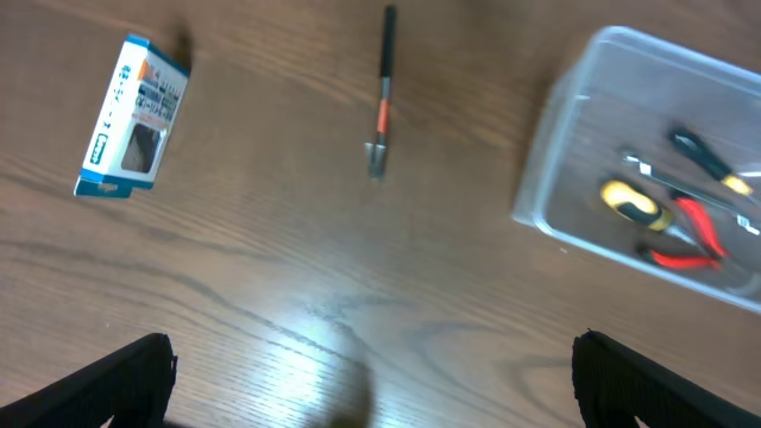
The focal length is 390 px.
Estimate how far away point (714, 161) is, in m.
0.408
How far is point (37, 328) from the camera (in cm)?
40.3
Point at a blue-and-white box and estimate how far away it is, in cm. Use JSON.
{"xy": [149, 81], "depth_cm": 35.2}
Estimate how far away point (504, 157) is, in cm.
41.5
